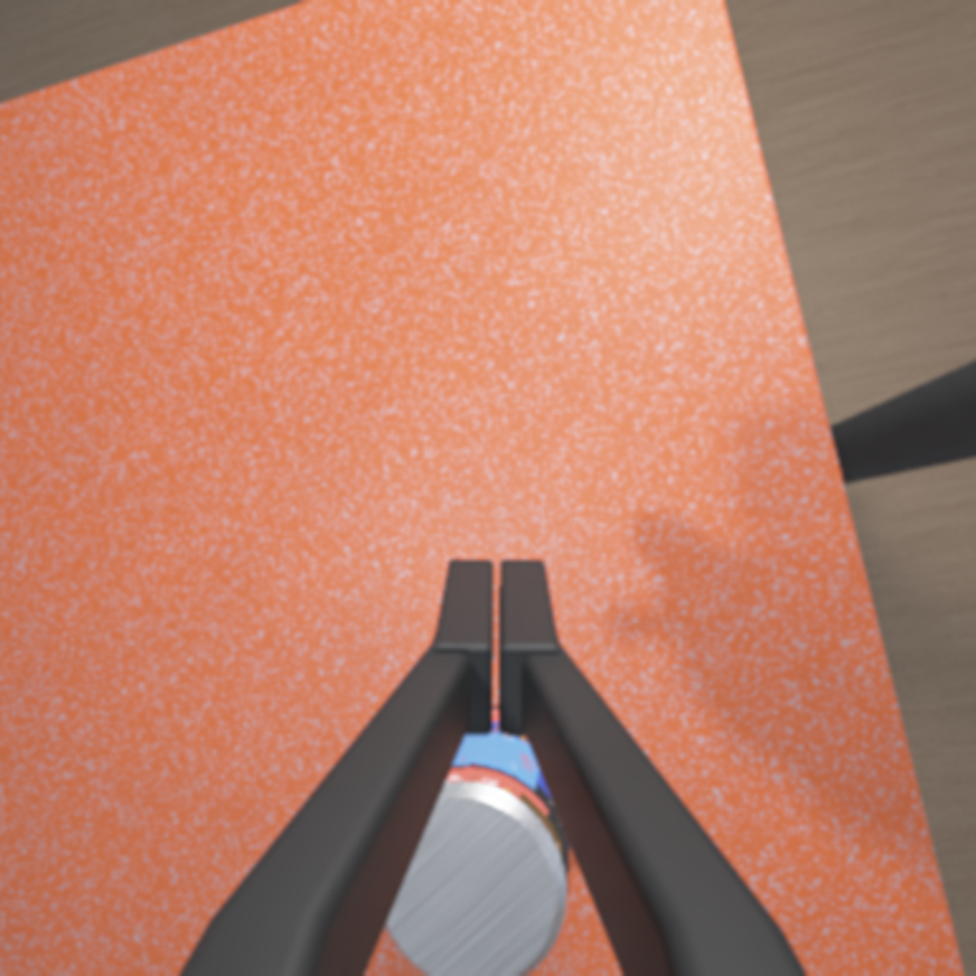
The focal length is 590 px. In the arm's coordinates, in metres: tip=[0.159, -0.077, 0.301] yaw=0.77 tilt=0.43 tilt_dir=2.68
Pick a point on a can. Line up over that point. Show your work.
Can: at (486, 867)
Where the gripper would land: (555, 557)
Offset right in the image ≈ -0.020 m
Offset up in the image ≈ -0.111 m
Image right, in the arm's axes = (cos(yaw), sin(yaw)) = (cos(0.77), sin(0.77)) = (0.718, 0.696)
Image up, in the arm's axes = (-sin(yaw), cos(yaw)) = (-0.696, 0.718)
Move = offset right × image right + offset up × image up = -0.020 × (0.718, 0.696) + (-0.111) × (-0.696, 0.718) = (0.063, -0.094) m
Goal = tip + move = (0.159, -0.077) + (0.063, -0.094) = (0.222, -0.171) m
Length of the move = √(0.063² + (-0.094)²) = 0.113 m
Lined up before moving (within 0.02 m)? 0.113 ≥ 0.02, so no
